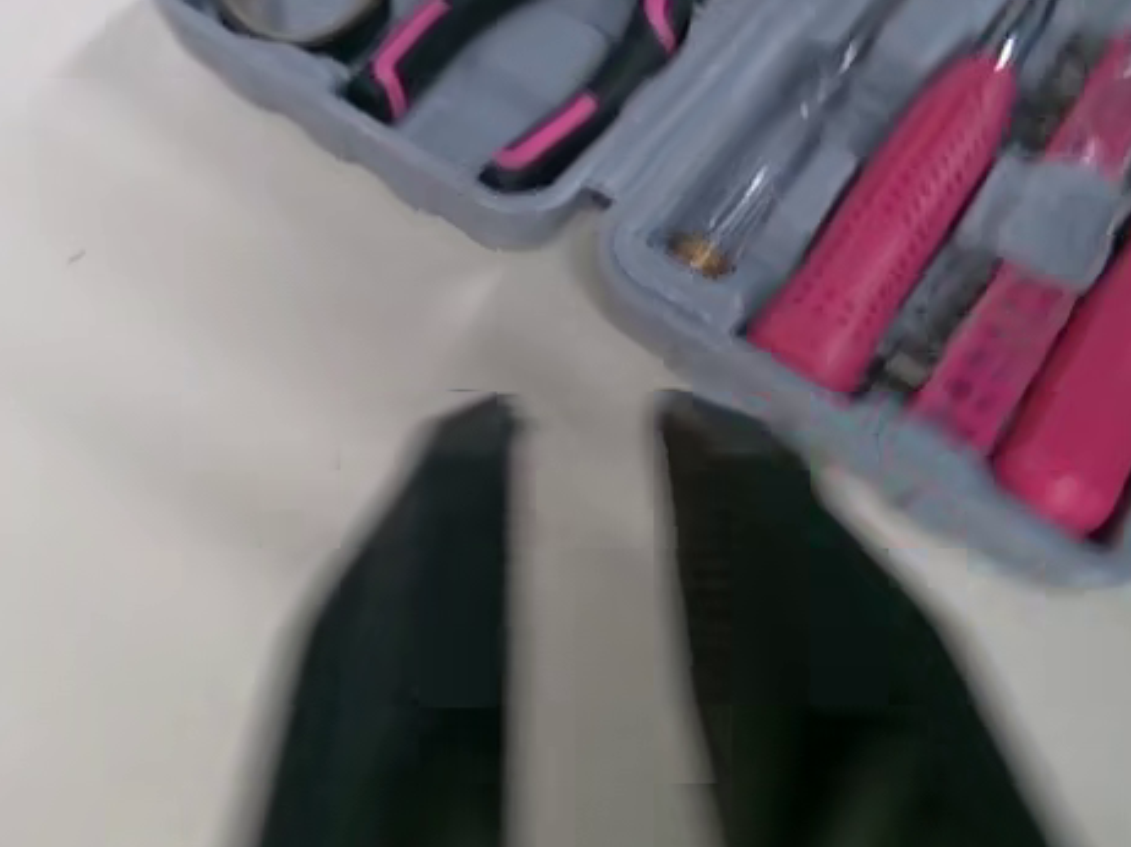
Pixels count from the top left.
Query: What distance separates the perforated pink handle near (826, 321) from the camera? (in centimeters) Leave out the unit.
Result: 19.3
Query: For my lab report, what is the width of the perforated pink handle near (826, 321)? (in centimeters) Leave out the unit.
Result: 2.2
